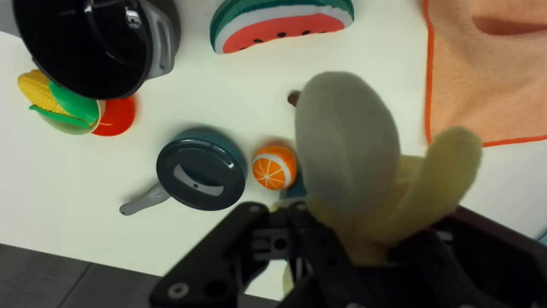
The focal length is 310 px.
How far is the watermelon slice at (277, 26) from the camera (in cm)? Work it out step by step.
Real span ≈ 12.5 cm
Edge pixels: (210, 26), (347, 26)
Apparent span = 347 - 210 = 137 px
Distance from the camera = focal length · real span / apparent span = 310 · 12.5 / 137 = 28.3 cm
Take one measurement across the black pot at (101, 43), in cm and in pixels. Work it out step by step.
Real span ≈ 13.1 cm
Edge pixels: (28, 49), (177, 49)
Apparent span = 177 - 28 = 149 px
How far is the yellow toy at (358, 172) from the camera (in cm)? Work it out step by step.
Real span ≈ 6.2 cm
Edge pixels: (296, 142), (447, 215)
Apparent span = √((447 - 296)² + (215 - 142)²) = 168 px
Distance from the camera = focal length · real span / apparent span = 310 · 6.2 / 168 = 11.4 cm
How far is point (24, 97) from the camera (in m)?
0.384
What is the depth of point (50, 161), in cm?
43.6
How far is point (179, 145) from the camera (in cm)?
36.5
